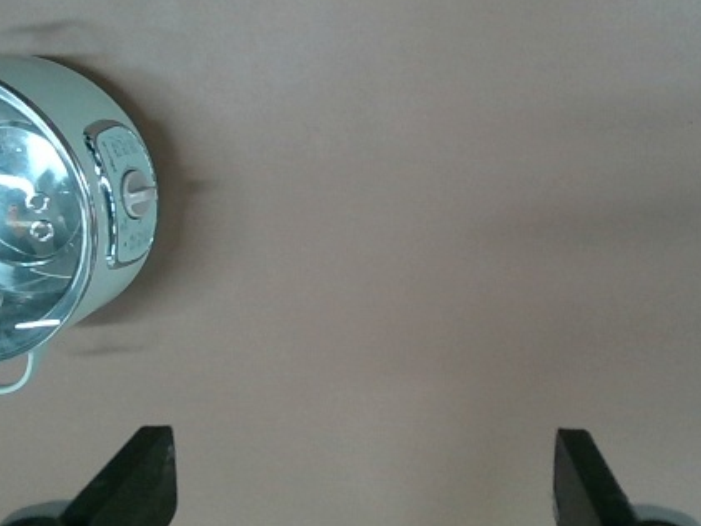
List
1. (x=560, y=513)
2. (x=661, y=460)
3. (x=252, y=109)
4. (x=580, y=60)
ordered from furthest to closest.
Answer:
(x=661, y=460)
(x=252, y=109)
(x=580, y=60)
(x=560, y=513)

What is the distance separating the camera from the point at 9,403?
71.9 centimetres

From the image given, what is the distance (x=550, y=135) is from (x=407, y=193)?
5.63 inches

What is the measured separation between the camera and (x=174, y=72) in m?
0.599

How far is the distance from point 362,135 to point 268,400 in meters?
0.289

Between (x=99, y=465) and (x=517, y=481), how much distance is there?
1.462 ft

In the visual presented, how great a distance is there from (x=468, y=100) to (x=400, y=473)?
1.280 ft

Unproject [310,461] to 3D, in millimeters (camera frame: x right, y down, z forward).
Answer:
(-41, 208, 698)

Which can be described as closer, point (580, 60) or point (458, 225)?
point (580, 60)

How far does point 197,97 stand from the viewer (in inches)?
23.77

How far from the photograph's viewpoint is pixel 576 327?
0.622m

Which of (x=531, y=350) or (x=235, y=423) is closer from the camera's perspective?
(x=531, y=350)

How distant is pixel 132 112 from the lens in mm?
614

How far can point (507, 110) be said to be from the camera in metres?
0.573

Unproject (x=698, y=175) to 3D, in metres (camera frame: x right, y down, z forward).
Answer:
(0.322, -0.080, 0.568)

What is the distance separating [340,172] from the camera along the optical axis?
0.608m

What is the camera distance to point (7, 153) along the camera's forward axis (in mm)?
561

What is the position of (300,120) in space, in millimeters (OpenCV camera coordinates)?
(-46, -132, 598)

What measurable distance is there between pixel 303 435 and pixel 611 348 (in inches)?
12.85

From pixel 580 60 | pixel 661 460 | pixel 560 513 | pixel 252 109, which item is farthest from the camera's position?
pixel 661 460

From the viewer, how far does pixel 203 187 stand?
627 millimetres

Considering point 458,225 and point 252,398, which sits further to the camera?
point 252,398

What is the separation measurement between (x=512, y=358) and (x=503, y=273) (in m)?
0.089
